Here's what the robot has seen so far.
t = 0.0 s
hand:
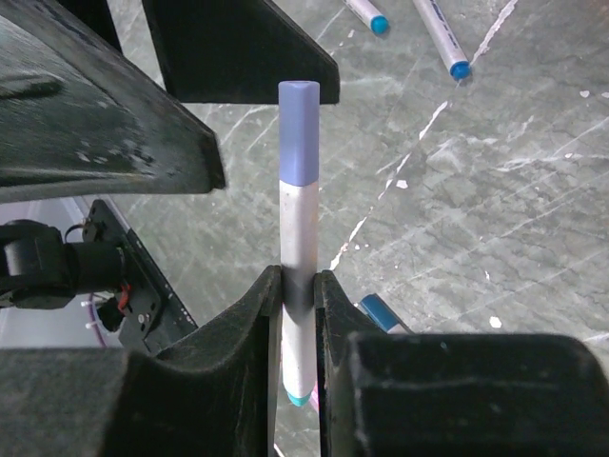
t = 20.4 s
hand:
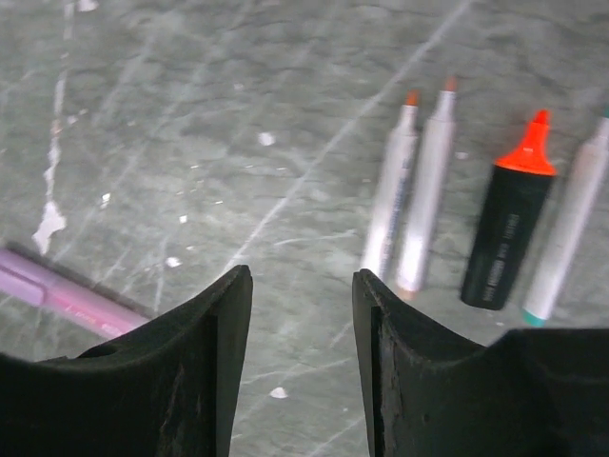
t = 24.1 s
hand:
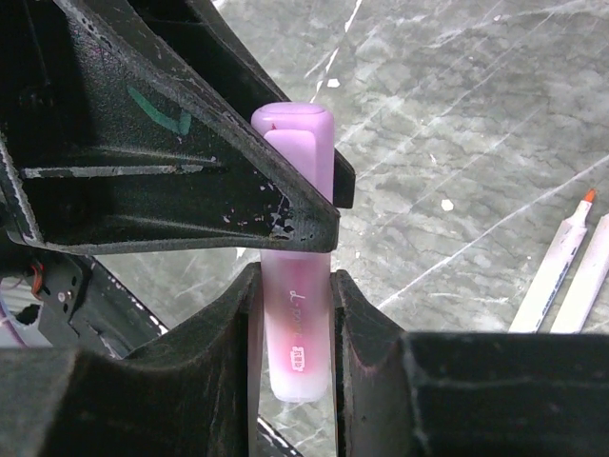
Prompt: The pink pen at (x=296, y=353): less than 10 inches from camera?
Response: Yes

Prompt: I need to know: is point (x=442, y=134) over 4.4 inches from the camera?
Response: Yes

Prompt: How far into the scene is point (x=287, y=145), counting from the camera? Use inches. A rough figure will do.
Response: Depth: 4 inches.

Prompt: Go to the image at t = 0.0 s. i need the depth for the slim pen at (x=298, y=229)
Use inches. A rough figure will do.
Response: 5 inches or so.

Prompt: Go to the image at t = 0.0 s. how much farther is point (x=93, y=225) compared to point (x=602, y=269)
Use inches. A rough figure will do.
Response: Just about 13 inches.

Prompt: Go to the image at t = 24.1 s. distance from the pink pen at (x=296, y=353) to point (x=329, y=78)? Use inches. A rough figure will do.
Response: It comes to 8 inches.

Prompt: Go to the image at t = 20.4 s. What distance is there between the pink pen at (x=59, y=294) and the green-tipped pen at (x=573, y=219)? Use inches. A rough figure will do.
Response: 11 inches

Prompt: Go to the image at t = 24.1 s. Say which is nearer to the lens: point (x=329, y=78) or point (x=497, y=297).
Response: Point (x=497, y=297), I think.

